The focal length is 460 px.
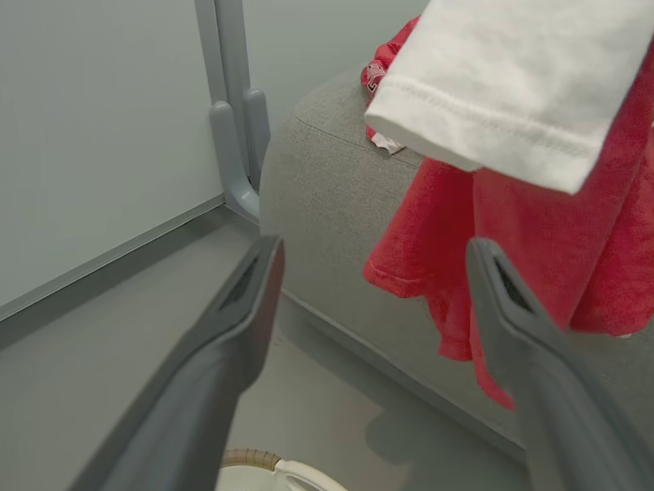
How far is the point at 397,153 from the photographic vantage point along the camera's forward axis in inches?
15.56

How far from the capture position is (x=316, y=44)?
0.81 meters

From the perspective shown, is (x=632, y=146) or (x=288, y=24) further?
(x=288, y=24)

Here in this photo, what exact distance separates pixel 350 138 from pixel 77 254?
1.429 ft

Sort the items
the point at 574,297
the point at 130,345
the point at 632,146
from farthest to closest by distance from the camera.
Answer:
the point at 130,345
the point at 574,297
the point at 632,146

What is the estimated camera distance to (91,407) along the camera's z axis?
567 mm

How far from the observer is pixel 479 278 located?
3.77 inches

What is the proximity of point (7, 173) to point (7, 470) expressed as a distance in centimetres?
32.6

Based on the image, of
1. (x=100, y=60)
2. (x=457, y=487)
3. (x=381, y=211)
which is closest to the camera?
(x=381, y=211)

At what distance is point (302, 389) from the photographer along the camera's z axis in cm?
58.1

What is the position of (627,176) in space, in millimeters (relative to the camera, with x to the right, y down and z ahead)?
(134, -31, 191)

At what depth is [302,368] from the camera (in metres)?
0.60

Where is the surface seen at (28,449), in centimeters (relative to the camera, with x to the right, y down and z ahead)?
(-33.1, 22.6, 52.8)

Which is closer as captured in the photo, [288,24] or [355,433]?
[355,433]

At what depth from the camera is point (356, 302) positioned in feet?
1.53

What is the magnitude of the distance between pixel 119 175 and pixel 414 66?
578 millimetres

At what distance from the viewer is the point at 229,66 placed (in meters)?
0.70

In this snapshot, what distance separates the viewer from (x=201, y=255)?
77.5 centimetres

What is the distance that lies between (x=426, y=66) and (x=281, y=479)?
0.34m

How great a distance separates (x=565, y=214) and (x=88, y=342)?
631mm

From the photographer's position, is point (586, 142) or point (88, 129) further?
point (88, 129)

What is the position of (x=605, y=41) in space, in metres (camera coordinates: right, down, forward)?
(0.083, -0.061, 0.126)

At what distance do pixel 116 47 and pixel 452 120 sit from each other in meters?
0.55
